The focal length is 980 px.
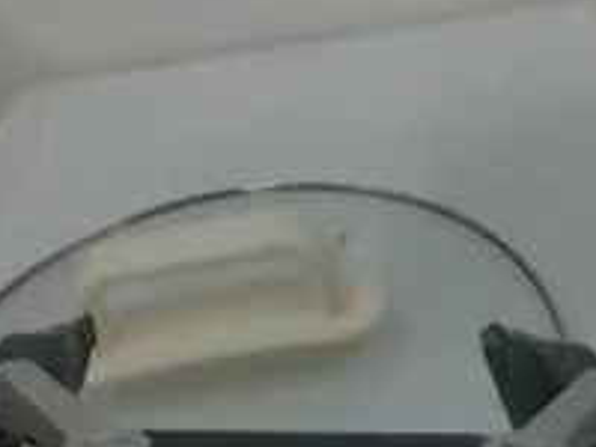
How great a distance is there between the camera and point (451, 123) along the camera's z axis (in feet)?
1.881

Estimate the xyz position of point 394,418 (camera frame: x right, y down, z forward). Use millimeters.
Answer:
(36, 73, 387)

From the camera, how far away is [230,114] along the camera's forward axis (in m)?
0.631

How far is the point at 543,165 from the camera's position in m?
0.518

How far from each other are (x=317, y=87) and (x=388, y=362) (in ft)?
0.892

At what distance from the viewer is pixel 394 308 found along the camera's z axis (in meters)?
0.440

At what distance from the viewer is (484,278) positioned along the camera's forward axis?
44.7 centimetres

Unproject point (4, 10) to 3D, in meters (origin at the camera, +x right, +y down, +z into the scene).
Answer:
(-0.222, -0.160, 0.718)

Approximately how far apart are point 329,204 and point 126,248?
0.508ft

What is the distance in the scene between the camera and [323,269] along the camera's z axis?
1.269 feet

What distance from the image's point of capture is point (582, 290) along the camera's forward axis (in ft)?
1.415

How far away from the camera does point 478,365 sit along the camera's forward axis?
0.404 metres

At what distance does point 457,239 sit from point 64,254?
0.673ft

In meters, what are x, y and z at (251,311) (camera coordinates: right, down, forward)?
(-0.018, 0.033, 0.390)

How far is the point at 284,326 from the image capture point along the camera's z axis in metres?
0.389

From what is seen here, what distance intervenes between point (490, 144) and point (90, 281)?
0.843ft
